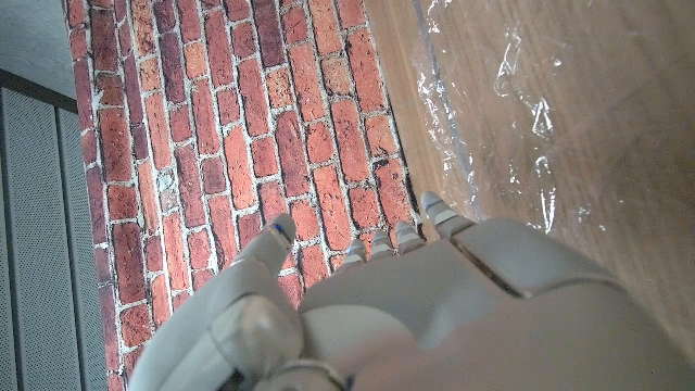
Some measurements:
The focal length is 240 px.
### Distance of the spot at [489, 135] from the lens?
19.7 cm.

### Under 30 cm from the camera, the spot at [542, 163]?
Yes.

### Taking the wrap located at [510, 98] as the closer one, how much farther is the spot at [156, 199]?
45.7 cm.

